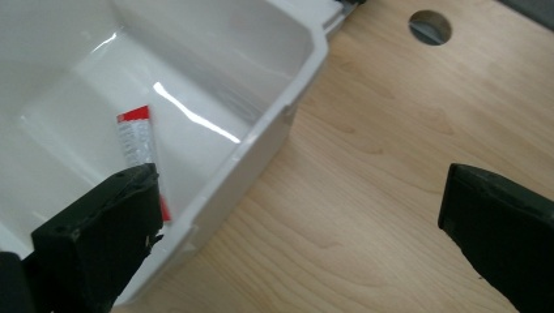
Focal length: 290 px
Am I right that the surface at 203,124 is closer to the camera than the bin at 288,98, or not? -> No.
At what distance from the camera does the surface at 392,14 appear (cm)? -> Approx. 31.9 cm.
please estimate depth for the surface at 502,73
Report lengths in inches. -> Approx. 11.8 in.
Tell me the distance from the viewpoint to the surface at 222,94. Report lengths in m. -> Approx. 0.279 m.
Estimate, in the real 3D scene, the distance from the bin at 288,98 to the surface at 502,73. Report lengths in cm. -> Approx. 29.2 cm.
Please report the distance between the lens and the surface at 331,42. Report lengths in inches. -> Approx. 12.0 in.
